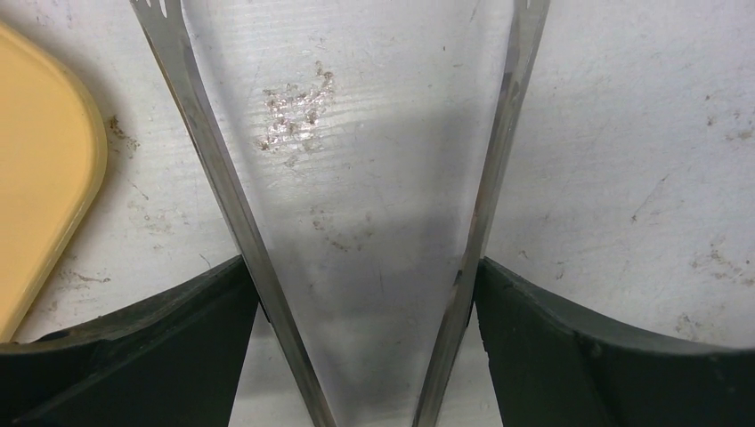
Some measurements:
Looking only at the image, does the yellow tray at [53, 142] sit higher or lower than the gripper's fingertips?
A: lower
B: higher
B
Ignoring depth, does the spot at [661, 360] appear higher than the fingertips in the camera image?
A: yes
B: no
B
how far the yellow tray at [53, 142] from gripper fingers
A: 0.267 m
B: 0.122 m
B
